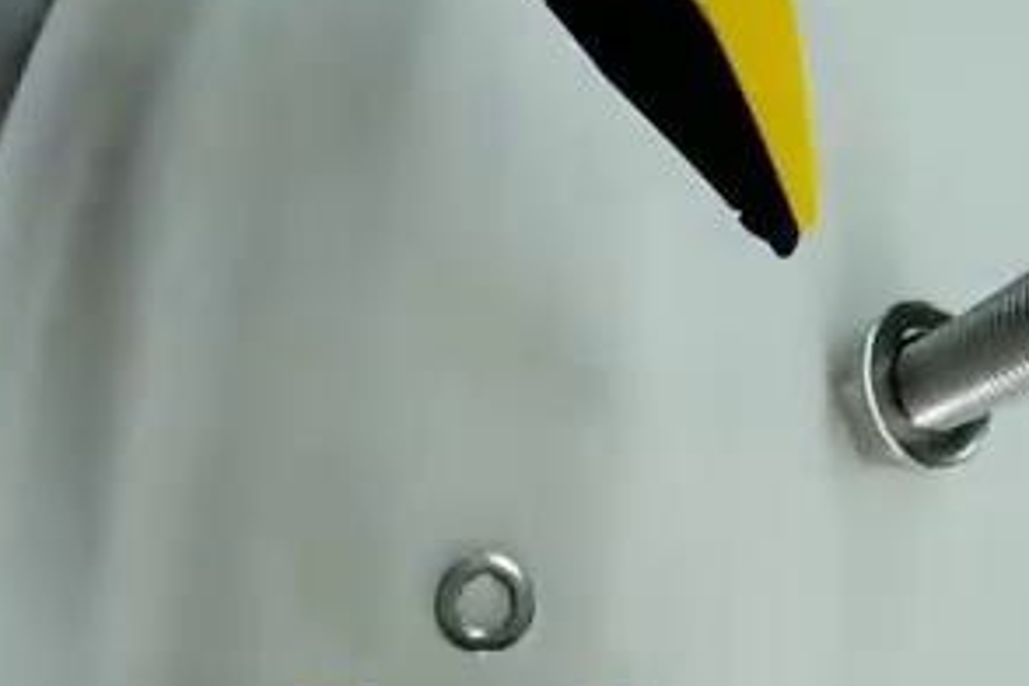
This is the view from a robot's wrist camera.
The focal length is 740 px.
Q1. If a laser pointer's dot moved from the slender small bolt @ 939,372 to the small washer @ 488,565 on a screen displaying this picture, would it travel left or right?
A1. left

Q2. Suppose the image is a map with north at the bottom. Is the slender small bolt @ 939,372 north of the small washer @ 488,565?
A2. no

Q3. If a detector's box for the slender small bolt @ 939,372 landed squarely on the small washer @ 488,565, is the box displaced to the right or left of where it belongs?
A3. left

